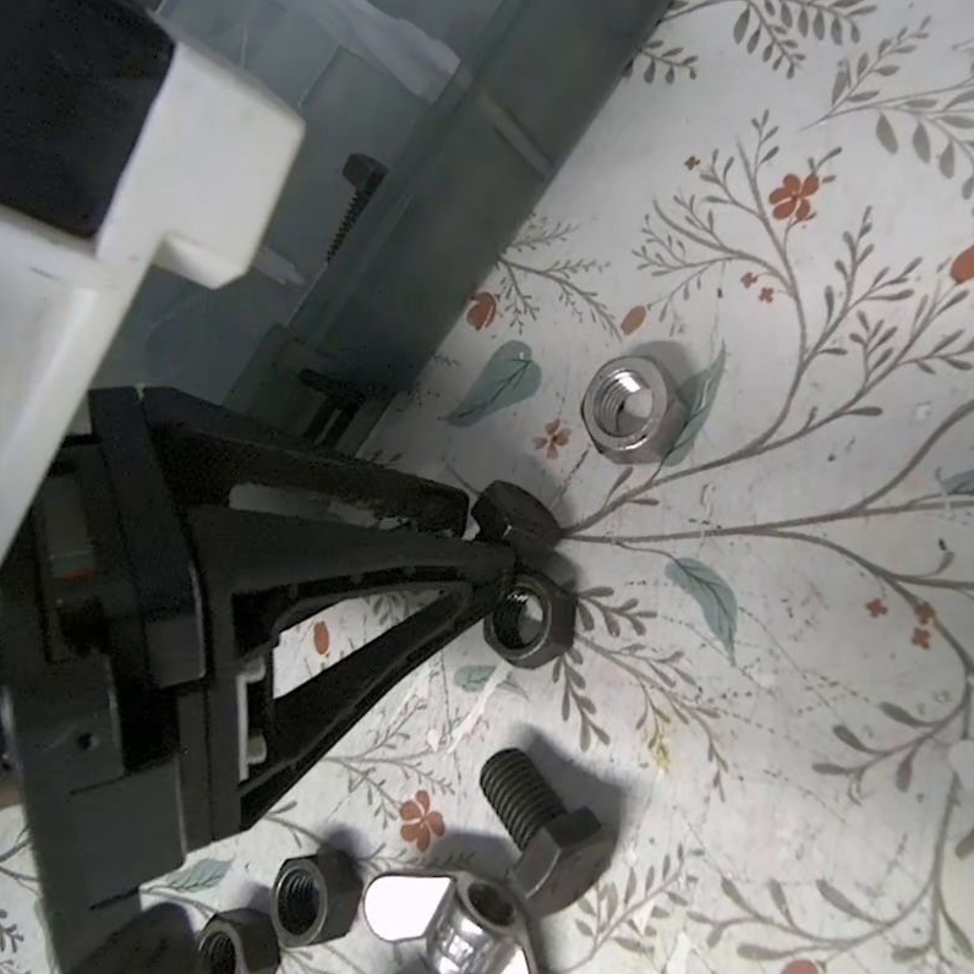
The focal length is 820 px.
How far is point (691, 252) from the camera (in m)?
0.22
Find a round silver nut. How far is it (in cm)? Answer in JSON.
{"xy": [630, 409], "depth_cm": 22.0}
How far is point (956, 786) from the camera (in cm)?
16.5
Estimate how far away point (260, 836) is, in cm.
24.2
